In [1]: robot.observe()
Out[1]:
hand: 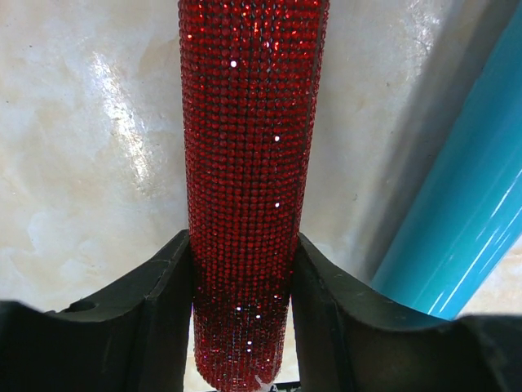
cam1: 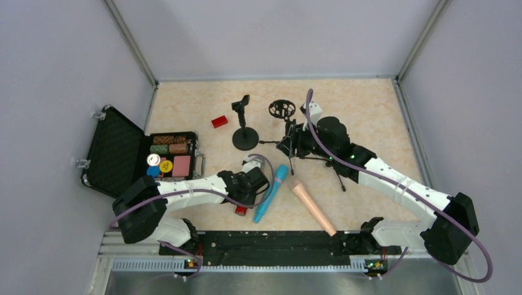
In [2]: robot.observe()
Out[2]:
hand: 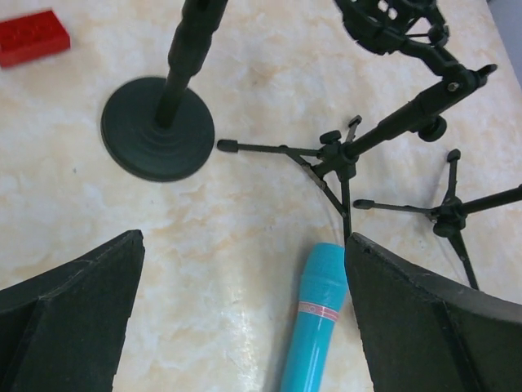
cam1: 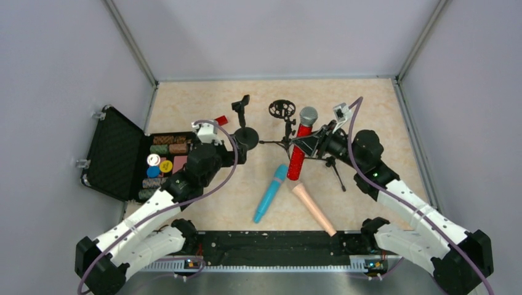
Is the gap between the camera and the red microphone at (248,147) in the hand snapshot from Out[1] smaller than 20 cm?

yes

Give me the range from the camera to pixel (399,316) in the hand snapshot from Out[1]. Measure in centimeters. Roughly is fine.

In camera coordinates, pixel (399,316) in the hand snapshot from Out[1] has a depth of 7 cm.

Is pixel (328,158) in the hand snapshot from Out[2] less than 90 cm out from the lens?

yes

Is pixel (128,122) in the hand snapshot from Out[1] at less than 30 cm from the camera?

yes

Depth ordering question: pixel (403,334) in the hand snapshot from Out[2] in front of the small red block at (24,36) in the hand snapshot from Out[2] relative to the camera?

yes

